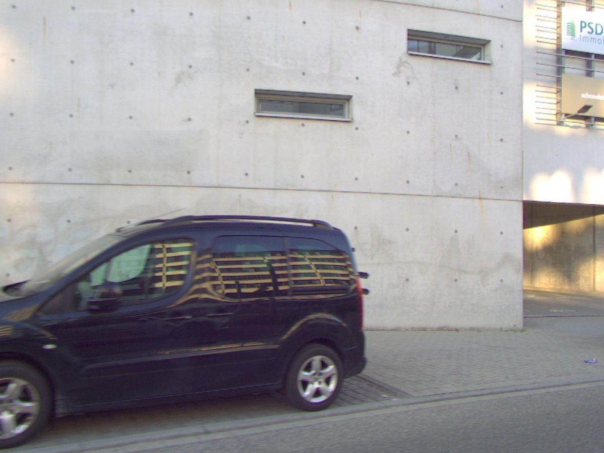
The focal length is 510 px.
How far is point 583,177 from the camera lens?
819 inches

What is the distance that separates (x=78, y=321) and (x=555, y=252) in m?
23.6

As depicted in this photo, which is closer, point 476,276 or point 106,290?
point 106,290

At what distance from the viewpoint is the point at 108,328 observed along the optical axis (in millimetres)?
3912

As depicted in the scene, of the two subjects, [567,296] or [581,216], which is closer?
[567,296]

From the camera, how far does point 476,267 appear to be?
38.3 feet

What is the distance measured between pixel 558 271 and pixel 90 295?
23.6 m

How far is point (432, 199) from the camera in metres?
11.4

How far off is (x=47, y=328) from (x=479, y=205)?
1004 cm

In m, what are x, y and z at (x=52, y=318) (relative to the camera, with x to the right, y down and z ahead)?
(-1.96, 0.69, 3.82)

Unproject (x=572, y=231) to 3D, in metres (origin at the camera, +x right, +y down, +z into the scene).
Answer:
(11.68, 0.26, 23.13)

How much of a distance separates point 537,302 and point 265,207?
11993 millimetres

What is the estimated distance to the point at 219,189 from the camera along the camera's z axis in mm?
10204

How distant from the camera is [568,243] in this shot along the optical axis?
76.2 feet

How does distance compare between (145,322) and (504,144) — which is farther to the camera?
(504,144)

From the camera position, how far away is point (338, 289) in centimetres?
498

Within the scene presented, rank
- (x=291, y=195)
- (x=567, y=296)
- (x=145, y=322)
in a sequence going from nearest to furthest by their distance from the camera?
(x=145, y=322)
(x=291, y=195)
(x=567, y=296)

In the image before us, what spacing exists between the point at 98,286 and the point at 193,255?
2.79 ft

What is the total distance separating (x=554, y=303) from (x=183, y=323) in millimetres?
16833

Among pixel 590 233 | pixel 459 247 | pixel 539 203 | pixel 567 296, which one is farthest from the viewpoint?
pixel 539 203

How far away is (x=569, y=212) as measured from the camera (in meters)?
23.3

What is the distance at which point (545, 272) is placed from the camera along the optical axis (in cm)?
2368

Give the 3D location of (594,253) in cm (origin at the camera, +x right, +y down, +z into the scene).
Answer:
(1227, 112, 2247)
